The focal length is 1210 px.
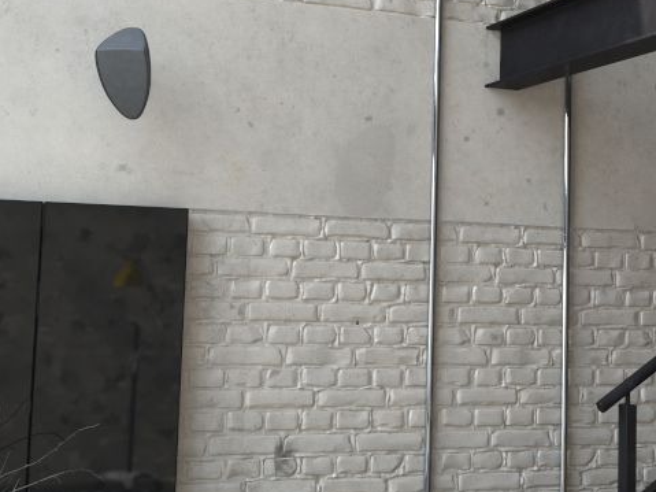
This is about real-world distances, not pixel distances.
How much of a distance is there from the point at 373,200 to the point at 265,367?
0.73 m

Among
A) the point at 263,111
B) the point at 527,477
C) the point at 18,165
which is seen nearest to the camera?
the point at 18,165

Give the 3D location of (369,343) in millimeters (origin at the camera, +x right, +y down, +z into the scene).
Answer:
(154, 356, 4510)

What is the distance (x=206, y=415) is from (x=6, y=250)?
899 millimetres

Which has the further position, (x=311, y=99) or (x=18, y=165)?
(x=311, y=99)

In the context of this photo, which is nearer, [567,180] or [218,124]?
[218,124]

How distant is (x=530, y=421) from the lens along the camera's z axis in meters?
4.72

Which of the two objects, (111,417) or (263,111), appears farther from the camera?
(263,111)

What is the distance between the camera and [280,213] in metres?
4.40

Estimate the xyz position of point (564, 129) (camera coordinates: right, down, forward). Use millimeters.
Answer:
(943, -462, 4761)

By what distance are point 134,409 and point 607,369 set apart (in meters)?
1.89

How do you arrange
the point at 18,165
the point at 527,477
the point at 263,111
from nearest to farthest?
the point at 18,165
the point at 263,111
the point at 527,477

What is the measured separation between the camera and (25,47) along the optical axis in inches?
162

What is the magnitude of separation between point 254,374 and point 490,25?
161cm

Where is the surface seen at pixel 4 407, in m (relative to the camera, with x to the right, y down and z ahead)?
(-1.03, 0.51, 4.00)

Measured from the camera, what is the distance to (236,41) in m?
4.35

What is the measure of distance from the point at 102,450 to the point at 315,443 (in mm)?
775

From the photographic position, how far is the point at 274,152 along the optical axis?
4393 millimetres

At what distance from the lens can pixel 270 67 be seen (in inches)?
173

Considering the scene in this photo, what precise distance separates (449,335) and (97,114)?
154cm

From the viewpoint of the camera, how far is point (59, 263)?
4057mm

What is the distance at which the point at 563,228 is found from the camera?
15.6 feet

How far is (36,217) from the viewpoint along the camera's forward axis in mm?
4033
